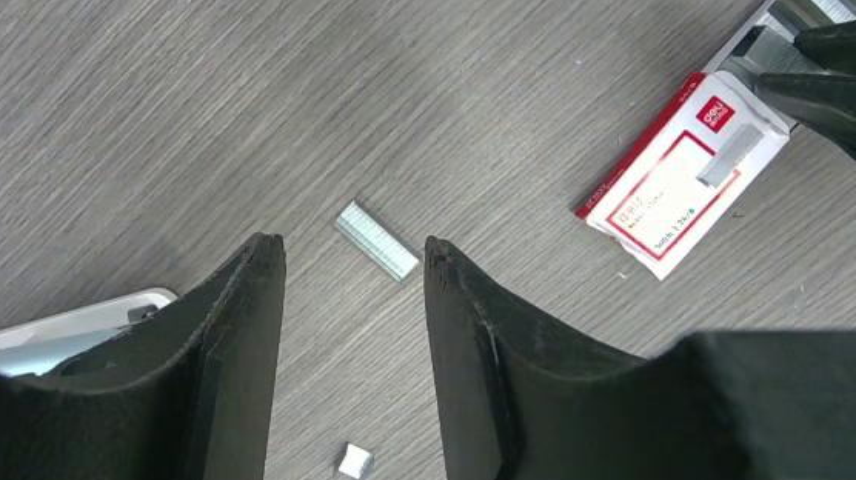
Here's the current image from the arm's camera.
Measured from the fingertips, the loose staple strip is 8.9 cm away.
The small staple fragment lies roughly 15.1 cm from the fingertips.
Compared with the jaws, the red-and-white staple box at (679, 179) is off to the right.
